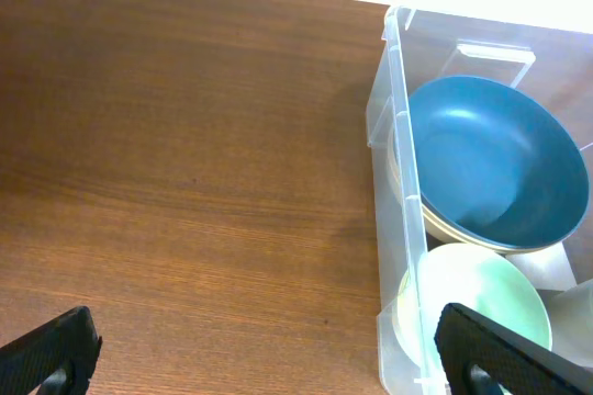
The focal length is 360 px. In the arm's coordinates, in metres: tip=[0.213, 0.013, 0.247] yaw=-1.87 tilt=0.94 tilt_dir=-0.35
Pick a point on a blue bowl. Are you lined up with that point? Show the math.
Blue bowl: pixel (503, 171)
Going straight down, the gripper lands at: (249, 366)
Gap right in the image: about 0.290 m
Gap up in the image: about 0.207 m
Image right, in the arm's axes = (cos(yaw), sin(yaw)) = (cos(-1.87), sin(-1.87)) = (-0.295, -0.956)
Image up, in the arm's axes = (-sin(yaw), cos(yaw)) = (0.956, -0.295)
Move = gap right * image right + gap up * image up = 0.290 * (-0.295, -0.956) + 0.207 * (0.956, -0.295) = (0.112, -0.338) m
New position = tip + move = (0.213, 0.013) + (0.112, -0.338) = (0.325, -0.325) m
Length of the move = sqrt(0.112^2 + (-0.338)^2) = 0.356 m
Lined up (within 0.02 m)? 0.356 >= 0.02, so no
